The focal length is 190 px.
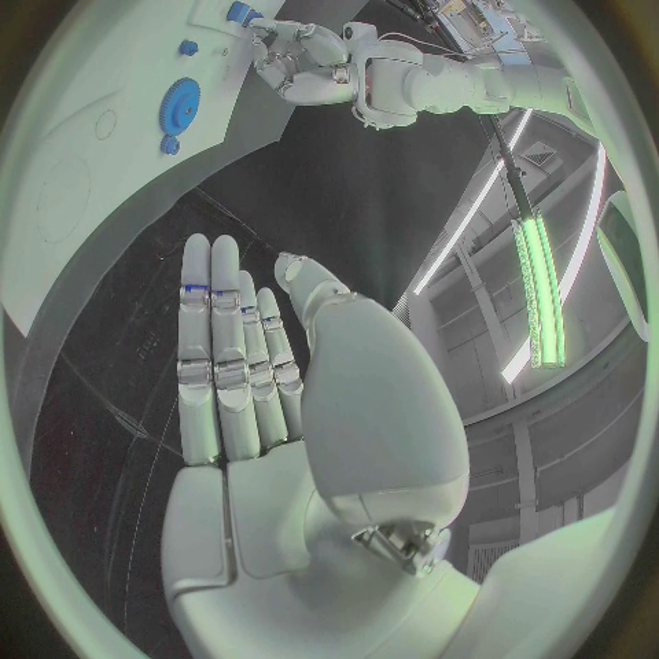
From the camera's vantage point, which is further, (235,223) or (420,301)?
(420,301)

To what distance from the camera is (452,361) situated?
2.40 meters

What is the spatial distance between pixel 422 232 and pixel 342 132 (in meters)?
0.69

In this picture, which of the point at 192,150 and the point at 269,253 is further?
the point at 269,253

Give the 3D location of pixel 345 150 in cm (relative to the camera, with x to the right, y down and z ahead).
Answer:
(10.4, -66.2, 69.9)

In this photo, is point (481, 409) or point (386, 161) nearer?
point (386, 161)

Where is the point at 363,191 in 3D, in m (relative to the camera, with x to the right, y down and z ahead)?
(0.208, -0.568, 0.841)

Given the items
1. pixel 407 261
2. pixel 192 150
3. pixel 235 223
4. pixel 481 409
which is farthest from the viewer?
pixel 481 409

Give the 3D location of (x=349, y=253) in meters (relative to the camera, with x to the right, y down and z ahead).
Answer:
(0.161, -0.367, 1.074)

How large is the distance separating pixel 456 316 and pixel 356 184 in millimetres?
2568

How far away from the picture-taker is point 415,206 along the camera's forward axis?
2.967 ft

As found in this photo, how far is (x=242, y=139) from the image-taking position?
12.57 inches

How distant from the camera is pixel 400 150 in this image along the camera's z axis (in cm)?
70.5

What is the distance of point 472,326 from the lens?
2209mm

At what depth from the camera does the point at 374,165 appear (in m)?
0.76

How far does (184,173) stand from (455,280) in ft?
11.24

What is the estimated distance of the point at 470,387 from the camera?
80.87 inches

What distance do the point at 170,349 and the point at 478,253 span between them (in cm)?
373.3

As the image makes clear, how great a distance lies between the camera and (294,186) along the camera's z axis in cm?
79.3

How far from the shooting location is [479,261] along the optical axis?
2.27 m

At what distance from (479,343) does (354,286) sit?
2214 millimetres

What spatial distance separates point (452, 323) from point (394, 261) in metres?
2.12

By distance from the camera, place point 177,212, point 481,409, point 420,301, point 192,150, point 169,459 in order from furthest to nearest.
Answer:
point 420,301
point 481,409
point 177,212
point 169,459
point 192,150
